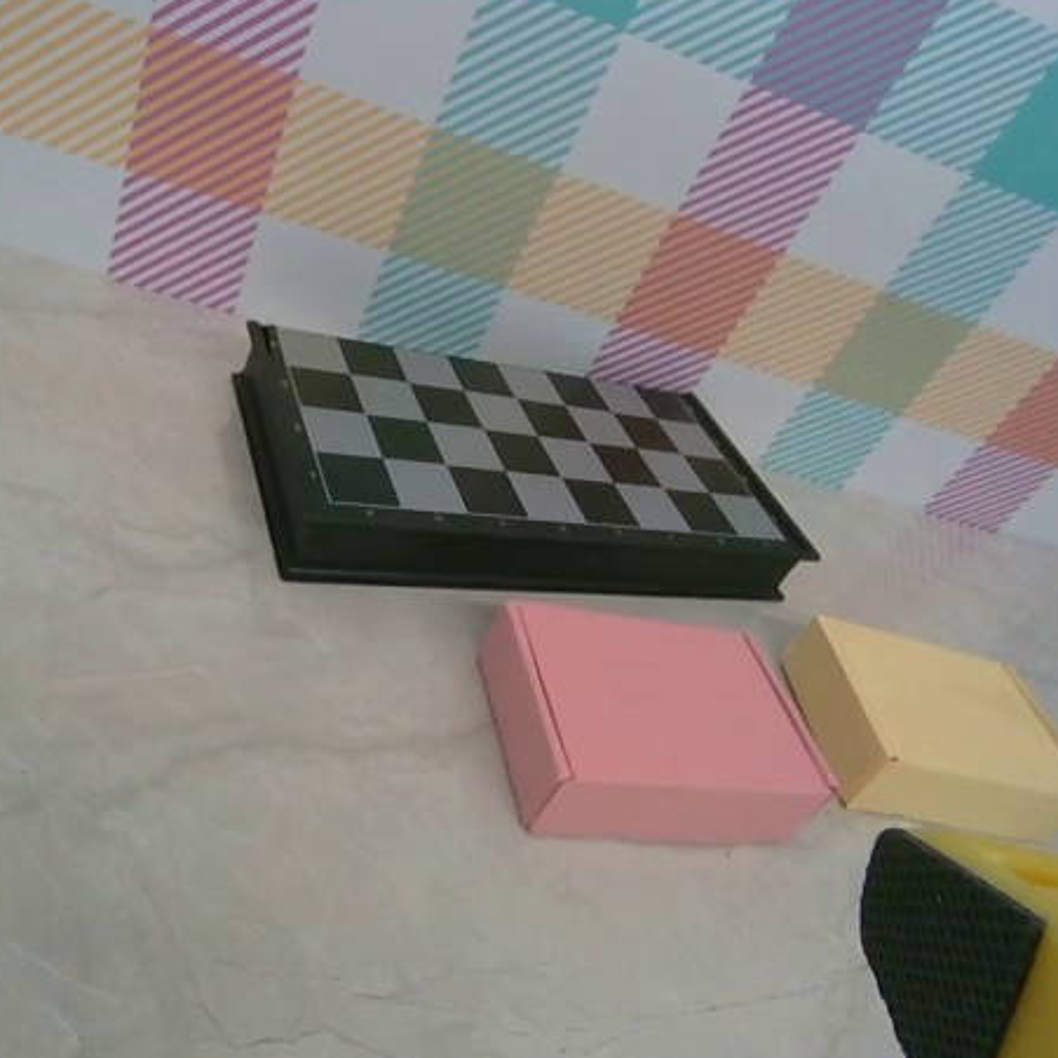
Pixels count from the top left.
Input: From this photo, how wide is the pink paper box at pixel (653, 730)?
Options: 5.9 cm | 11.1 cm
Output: 11.1 cm
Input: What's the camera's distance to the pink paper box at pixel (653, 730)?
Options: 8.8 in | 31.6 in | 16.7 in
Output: 16.7 in
